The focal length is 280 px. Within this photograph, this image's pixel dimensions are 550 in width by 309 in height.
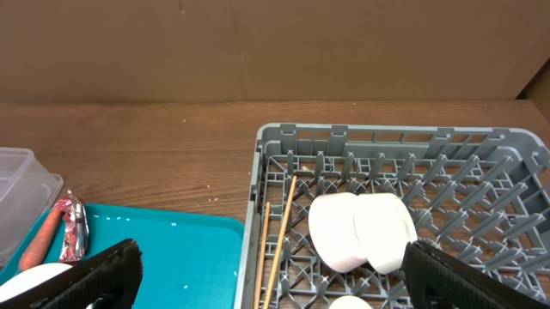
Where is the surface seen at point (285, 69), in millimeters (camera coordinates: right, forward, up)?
(31, 646, 194)

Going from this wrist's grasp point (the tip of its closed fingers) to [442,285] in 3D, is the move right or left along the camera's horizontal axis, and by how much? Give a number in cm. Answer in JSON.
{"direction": "right", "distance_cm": 4.6}

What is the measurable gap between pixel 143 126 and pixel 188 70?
0.179 metres

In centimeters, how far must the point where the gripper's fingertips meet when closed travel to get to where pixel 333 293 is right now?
38.4

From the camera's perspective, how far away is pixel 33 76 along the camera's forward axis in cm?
69.9

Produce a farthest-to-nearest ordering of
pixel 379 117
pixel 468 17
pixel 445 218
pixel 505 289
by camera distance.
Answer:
pixel 379 117, pixel 468 17, pixel 445 218, pixel 505 289

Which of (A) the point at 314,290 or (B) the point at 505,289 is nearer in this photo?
(B) the point at 505,289

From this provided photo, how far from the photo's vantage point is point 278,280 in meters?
0.438

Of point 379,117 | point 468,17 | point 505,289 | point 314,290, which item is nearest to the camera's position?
point 505,289

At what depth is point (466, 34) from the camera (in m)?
0.558

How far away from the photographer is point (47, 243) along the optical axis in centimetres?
49.2

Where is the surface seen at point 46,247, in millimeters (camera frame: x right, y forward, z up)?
(-400, 490, -167)

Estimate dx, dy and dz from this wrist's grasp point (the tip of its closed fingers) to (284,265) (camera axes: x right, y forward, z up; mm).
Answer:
(21, 365, -150)

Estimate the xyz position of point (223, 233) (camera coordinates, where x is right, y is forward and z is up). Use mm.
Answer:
(-88, 504, -144)

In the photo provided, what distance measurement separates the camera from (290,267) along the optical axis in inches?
18.09

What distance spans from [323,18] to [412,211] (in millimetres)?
402

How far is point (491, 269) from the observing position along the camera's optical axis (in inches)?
16.96

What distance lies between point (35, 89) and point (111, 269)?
0.899m

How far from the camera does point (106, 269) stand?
75 millimetres

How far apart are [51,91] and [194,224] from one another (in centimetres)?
57.4

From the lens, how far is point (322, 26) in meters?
0.559

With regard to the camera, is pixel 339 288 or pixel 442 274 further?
pixel 339 288

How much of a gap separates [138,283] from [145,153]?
59.5 centimetres

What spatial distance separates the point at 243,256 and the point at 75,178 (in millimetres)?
457

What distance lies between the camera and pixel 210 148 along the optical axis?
2.077ft

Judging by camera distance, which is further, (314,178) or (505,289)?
(314,178)

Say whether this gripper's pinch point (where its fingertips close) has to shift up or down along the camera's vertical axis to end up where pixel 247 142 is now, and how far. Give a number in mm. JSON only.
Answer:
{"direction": "up", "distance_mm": 61}
